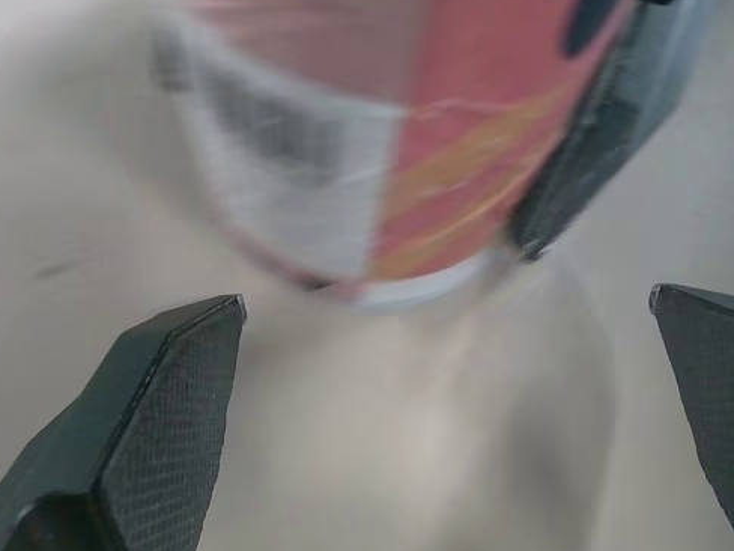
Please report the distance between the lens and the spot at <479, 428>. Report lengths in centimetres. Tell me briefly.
Looks like 11.2 centimeters.

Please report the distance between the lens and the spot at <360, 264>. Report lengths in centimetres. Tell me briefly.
I'd estimate 10.2 centimeters.

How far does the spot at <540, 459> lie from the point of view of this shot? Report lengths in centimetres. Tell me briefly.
Maybe 10.9 centimeters.

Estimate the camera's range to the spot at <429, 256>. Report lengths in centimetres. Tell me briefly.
Depth: 10.3 centimeters.

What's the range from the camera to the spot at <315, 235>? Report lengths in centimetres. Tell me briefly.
The depth is 9.7 centimeters.

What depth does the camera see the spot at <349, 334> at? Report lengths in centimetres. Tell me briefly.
Somewhere near 11.9 centimeters.

